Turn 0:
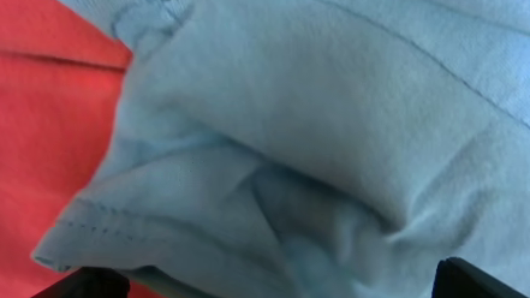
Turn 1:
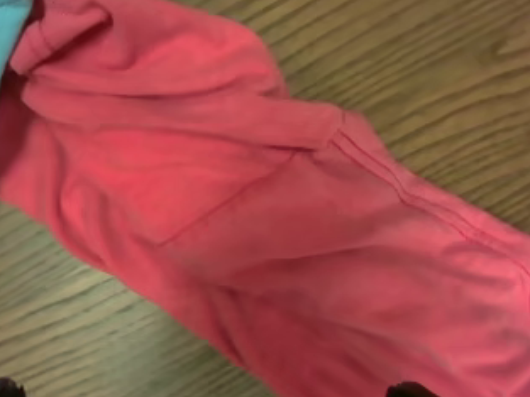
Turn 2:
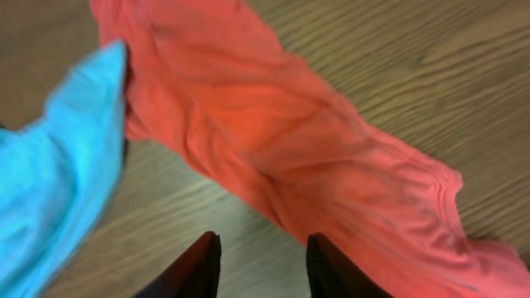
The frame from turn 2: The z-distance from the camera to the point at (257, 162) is 27.2 cm.
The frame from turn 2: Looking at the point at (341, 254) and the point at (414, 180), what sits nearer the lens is the point at (341, 254).
